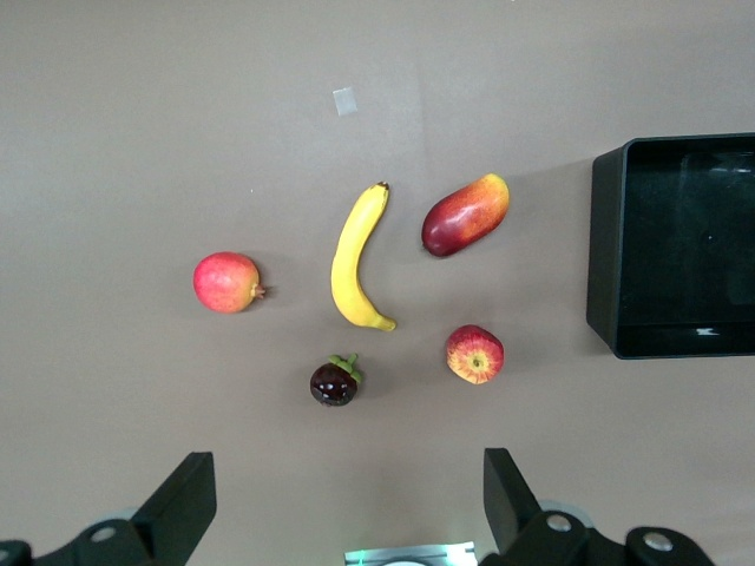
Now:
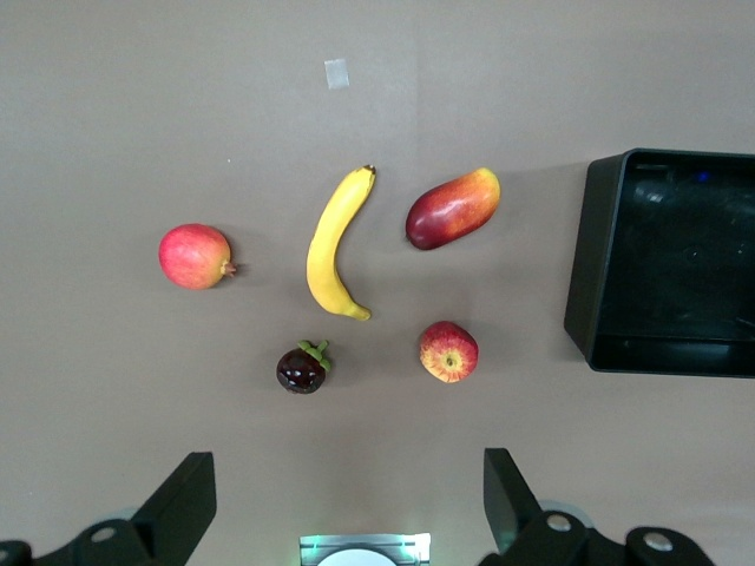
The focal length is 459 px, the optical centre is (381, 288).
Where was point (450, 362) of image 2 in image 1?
[476, 363]
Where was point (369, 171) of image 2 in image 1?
[383, 187]
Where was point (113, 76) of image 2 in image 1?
[143, 124]
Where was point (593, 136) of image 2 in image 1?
[594, 133]
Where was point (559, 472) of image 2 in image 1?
[598, 468]
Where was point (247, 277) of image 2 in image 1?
[276, 298]
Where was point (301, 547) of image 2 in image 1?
[346, 563]
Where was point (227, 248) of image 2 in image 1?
[255, 272]
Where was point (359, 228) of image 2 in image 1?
[377, 242]
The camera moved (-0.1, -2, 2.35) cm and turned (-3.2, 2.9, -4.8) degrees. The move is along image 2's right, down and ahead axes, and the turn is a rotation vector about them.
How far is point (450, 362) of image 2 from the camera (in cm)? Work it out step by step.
In image 1: (476, 363)
Lens distortion: small
Corrected for the turn = (476, 363) rotated by (3.2, -2.9, 4.8) degrees = (446, 343)
Shift in y = 343 - 362 = -19 px
Pixels from centre = 343 - 288 = 55 px
Depth = (focal length · move down - pixels from centre · move ahead) / shift = (459 · (-2) - 55 · 2.35) / (-19) = (-918 - 129.25) / (-19) = -1047.25 / (-19) = 55.1 cm
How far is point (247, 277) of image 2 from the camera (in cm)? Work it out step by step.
In image 1: (276, 298)
Lens distortion: small
Corrected for the turn = (276, 298) rotated by (3.2, -2.9, 4.8) degrees = (252, 262)
Shift in y = 262 - 277 = -15 px
Pixels from centre = 262 - 288 = -26 px
Depth = (focal length · move down - pixels from centre · move ahead) / shift = (459 · (-2) - (-26) · 2.35) / (-15) = (-918 - (-61.1)) / (-15) = -856.9 / (-15) = 57.1 cm
